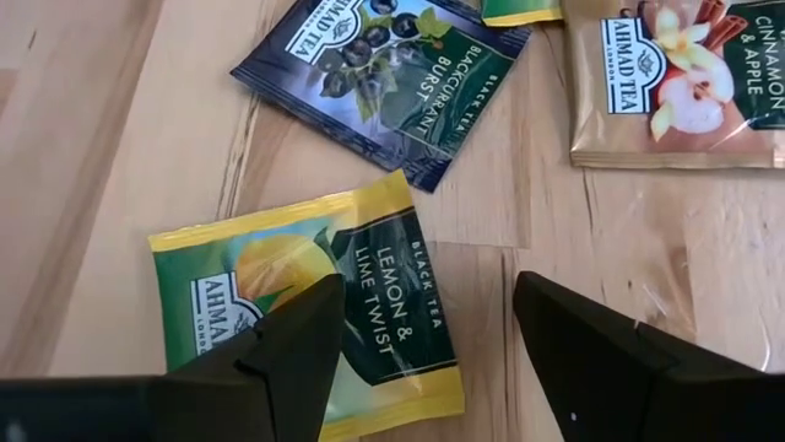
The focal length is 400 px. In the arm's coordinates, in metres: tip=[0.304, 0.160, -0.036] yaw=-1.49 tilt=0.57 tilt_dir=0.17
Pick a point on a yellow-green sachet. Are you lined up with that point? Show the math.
Yellow-green sachet: at (367, 283)
Where the gripper would land: (438, 288)
Offset right in the picture ≈ -0.020 m
Offset up in the picture ≈ 0.002 m
Picture right, in the arm's axes = (cos(yaw), sin(yaw)) = (cos(-1.49), sin(-1.49)) = (0.081, -0.997)
Picture up, in the arm's axes = (-sin(yaw), cos(yaw)) = (0.997, 0.081)
Move = offset right * picture right + offset up * picture up = -0.020 * (0.081, -0.997) + 0.002 * (0.997, 0.081) = (0.000, 0.020) m
New position = tip + move = (0.304, 0.160) + (0.000, 0.020) = (0.304, 0.180) m
Length of the move = sqrt(0.000^2 + 0.020^2) = 0.02000 m
Lined up (within 0.02 m)? 0.02000 >= 0.02, so no
